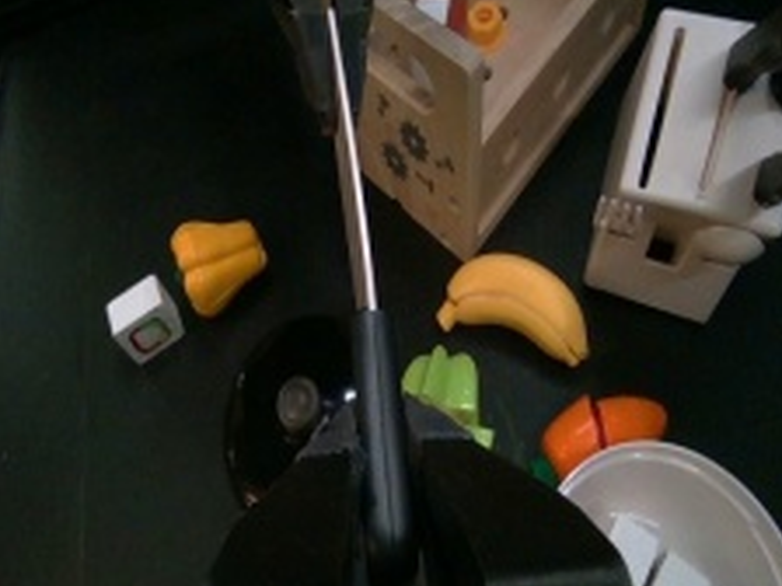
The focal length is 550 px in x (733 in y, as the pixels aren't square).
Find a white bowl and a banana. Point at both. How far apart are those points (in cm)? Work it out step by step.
White bowl: pixel (692, 511), depth ≈ 29.1 cm
Banana: pixel (514, 294), depth ≈ 35.5 cm
Gap in the image plane ≈ 12.1 cm
Depth gap = 35.5 - 29.1 = 6.4 cm
Straight-line distance = sqrt(gap in the image plane^2 + depth gap^2) = sqrt(12.1^2 + 6.4^2) = 13.7 cm
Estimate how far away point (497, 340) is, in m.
0.378
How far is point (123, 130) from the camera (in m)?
0.536
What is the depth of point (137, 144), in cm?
52.3
